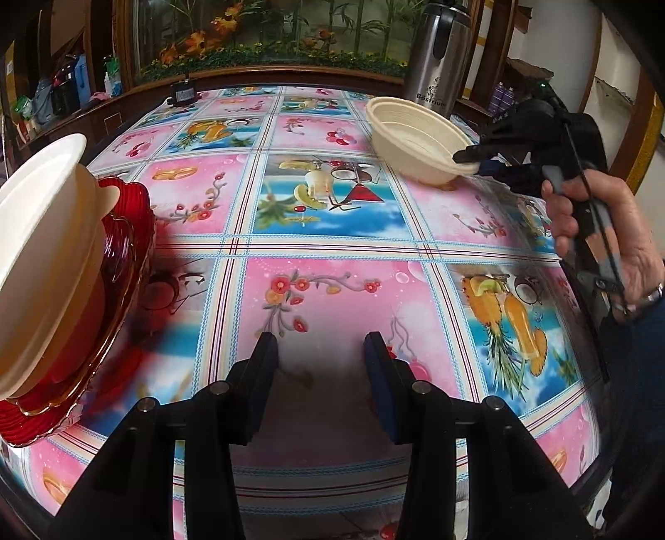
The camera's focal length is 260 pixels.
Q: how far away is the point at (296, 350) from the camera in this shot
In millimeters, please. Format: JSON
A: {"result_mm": 130}
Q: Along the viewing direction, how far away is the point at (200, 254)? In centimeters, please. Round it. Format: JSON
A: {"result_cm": 17}
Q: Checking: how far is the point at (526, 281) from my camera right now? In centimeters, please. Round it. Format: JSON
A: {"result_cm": 18}
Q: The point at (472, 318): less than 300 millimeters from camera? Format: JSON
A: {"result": true}
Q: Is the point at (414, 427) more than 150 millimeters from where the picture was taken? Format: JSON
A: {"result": false}
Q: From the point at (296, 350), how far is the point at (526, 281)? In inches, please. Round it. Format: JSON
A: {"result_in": 9}
